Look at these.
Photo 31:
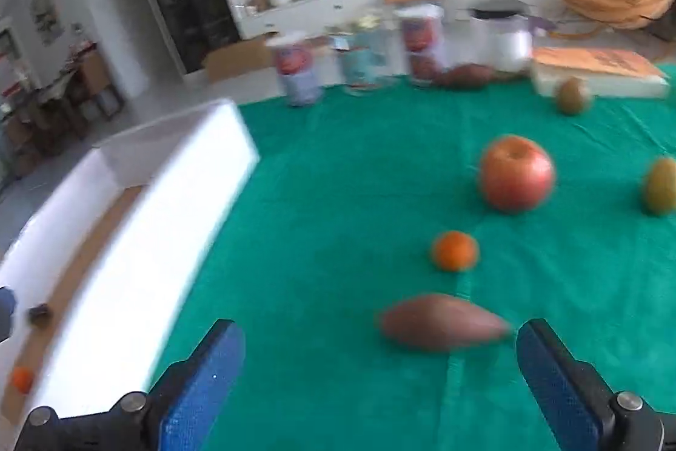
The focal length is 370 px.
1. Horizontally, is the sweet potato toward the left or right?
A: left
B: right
B
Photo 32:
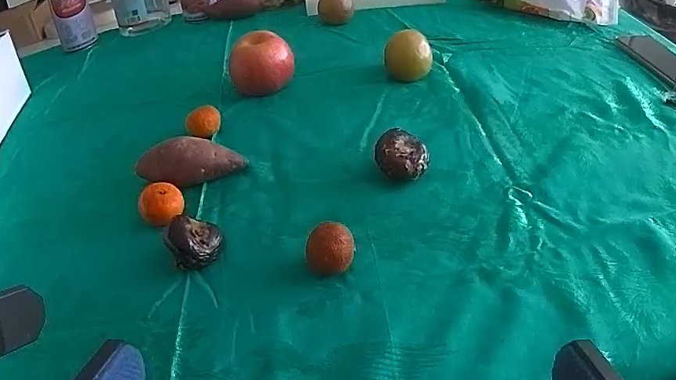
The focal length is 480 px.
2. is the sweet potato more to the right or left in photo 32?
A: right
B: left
B
